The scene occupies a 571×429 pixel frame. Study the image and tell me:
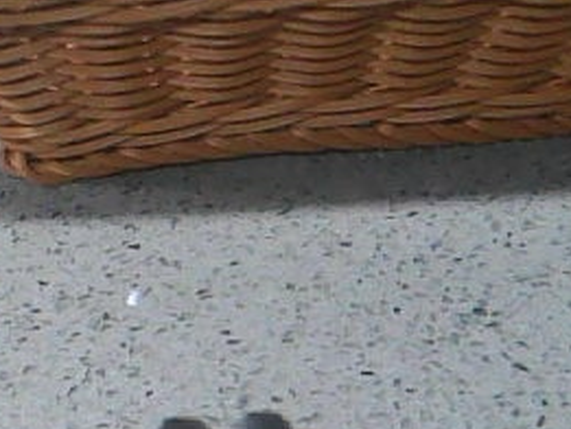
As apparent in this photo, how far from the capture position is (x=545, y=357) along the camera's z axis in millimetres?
200

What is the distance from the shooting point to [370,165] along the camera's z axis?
0.848 feet

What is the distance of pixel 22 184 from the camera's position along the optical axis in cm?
25.9

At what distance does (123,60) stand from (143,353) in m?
0.06

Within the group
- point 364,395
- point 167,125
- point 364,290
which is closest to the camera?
point 364,395

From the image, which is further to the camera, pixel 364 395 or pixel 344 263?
pixel 344 263

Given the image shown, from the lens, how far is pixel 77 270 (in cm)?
22.9

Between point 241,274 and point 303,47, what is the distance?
1.92 inches

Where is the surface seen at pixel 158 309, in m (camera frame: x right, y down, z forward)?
(-0.026, 0.019, 0.217)

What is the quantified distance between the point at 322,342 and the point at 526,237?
54 millimetres

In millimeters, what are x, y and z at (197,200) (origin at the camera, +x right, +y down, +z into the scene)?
(-20, -3, 249)

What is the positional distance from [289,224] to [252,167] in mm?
26

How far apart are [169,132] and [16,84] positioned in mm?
36

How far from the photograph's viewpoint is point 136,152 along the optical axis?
0.822 feet

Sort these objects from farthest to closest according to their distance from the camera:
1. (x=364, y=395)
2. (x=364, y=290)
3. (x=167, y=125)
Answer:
(x=167, y=125) > (x=364, y=290) > (x=364, y=395)

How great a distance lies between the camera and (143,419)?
0.19m

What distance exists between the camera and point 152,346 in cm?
20.7

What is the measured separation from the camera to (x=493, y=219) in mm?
237

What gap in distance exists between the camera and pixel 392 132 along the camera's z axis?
0.830 ft

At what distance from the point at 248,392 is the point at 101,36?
0.08 meters

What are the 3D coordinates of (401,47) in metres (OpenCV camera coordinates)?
(0.024, -0.035, 0.228)

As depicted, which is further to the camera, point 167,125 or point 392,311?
point 167,125
